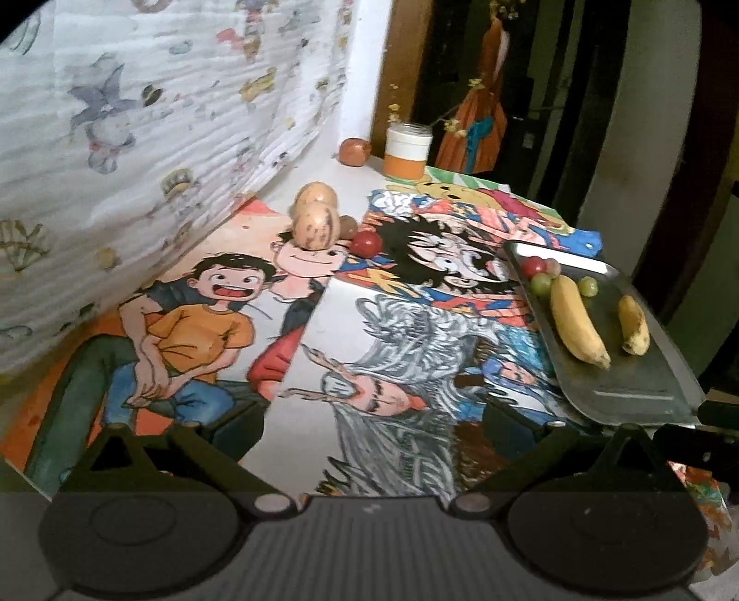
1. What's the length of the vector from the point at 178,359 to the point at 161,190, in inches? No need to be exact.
5
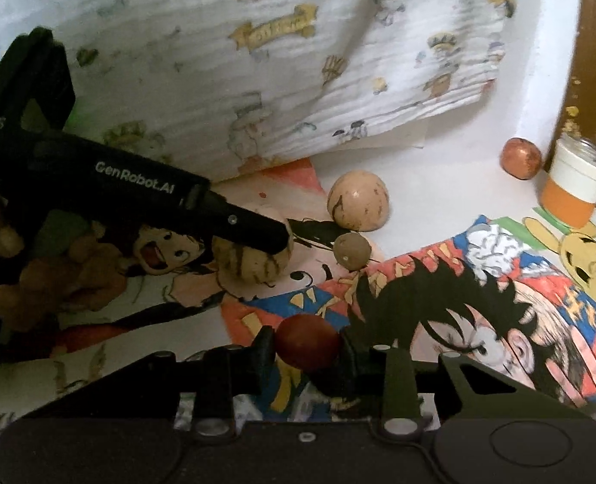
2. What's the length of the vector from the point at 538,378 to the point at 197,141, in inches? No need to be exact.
12
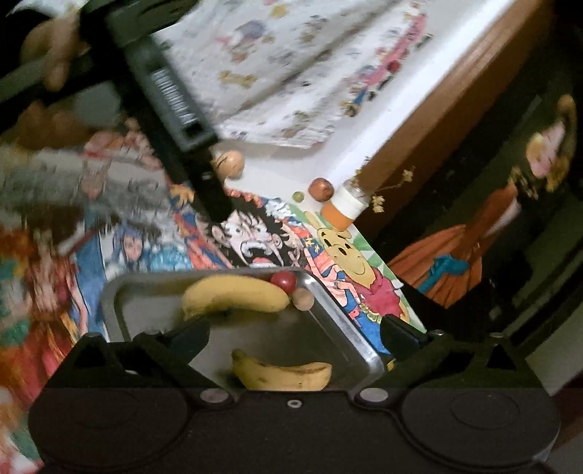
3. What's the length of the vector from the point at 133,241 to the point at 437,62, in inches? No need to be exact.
33
